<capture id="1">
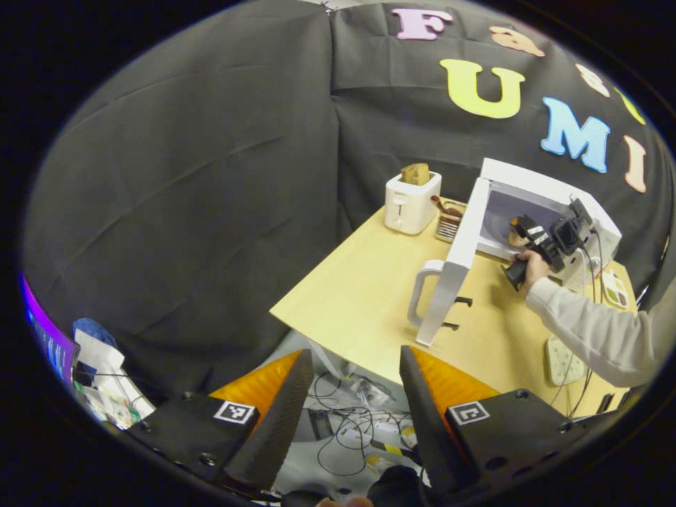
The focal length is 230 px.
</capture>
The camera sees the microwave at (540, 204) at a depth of 36.9 cm.
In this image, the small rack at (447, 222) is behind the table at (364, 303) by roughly 11.1 cm.
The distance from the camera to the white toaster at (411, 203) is 61.1 cm.
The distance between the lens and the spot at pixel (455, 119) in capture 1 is 66.8 cm.
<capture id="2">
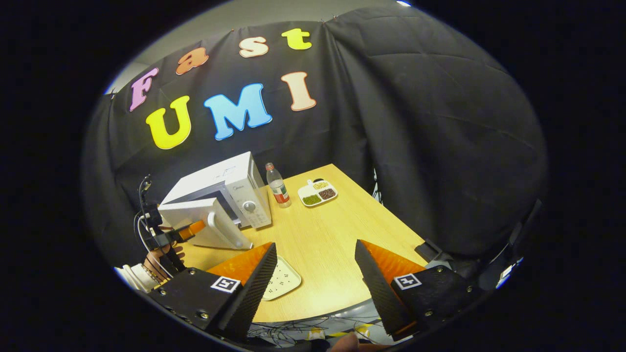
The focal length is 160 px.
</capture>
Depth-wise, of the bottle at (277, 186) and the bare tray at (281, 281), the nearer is the bare tray.
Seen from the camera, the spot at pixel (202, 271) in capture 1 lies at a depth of 68.4 cm.
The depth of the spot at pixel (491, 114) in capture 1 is 56.5 cm.
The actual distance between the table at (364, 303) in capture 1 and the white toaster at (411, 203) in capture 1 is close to 35.0 cm.
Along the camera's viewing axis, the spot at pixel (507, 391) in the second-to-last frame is 26.9 cm out.
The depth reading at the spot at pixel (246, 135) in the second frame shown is 74.9 cm.
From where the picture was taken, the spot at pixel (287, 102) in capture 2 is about 75.7 cm away.
